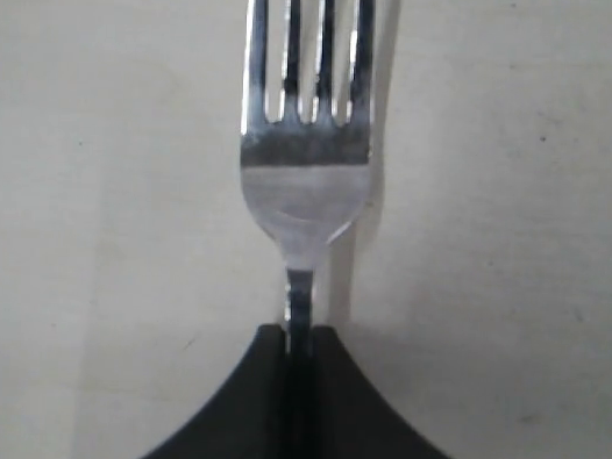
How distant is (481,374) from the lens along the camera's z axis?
12.2cm

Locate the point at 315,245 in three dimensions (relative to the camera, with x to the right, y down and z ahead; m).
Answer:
(0.002, 0.003, 0.121)

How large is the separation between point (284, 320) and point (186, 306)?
0.024 metres

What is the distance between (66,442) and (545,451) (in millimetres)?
111

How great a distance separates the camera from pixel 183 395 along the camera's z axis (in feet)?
0.448

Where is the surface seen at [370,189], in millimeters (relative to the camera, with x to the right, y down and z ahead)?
(14, -9, 128)

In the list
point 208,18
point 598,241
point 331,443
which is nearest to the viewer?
point 331,443

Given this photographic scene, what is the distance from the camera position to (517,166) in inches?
4.80

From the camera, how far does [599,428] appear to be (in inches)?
4.61

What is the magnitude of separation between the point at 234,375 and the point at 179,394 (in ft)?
0.165

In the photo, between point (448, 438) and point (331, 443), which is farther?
point (448, 438)

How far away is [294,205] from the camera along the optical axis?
0.120 meters

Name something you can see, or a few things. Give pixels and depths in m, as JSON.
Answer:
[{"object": "steel fork", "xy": [305, 166], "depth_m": 0.120}, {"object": "pale table", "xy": [50, 201], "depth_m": 0.146}]

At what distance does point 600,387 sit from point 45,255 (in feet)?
0.429

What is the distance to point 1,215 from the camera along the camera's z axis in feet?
0.490

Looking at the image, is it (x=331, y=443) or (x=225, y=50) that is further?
(x=225, y=50)

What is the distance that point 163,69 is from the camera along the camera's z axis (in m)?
0.141

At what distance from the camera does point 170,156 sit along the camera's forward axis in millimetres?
140
